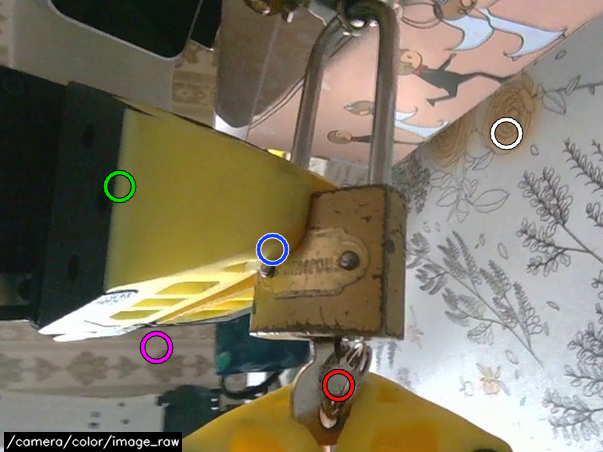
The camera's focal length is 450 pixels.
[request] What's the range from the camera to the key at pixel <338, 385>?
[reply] 3.2 in
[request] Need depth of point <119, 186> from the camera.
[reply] 3.3 in
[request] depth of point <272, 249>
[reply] 3.2 in
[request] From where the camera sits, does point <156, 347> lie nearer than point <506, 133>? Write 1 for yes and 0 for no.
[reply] 0
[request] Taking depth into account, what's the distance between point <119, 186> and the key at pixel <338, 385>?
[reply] 2.2 in
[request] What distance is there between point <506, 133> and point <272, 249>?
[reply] 4.6 in
